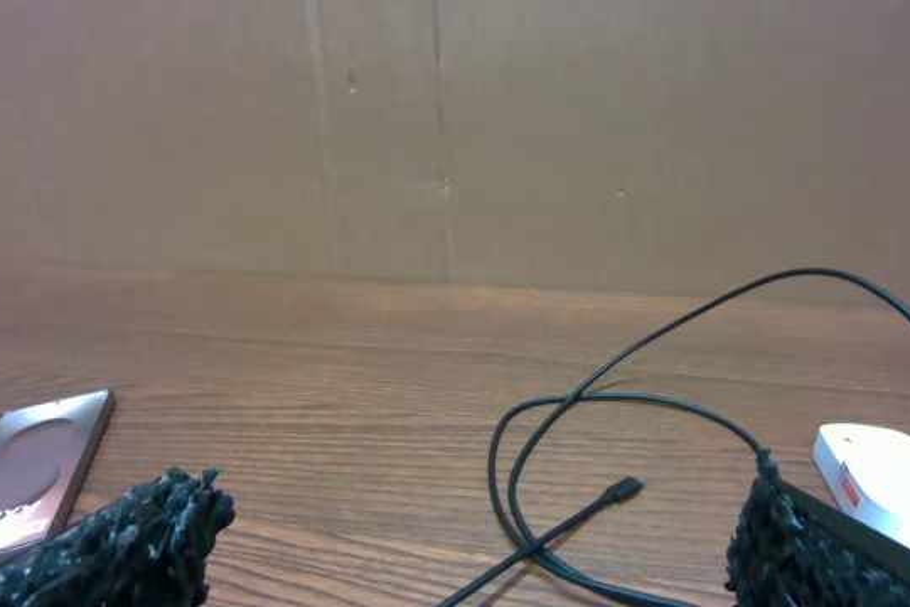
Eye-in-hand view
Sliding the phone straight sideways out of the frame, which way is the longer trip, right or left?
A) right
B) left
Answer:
A) right
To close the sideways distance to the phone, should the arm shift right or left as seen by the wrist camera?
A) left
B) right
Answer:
A) left
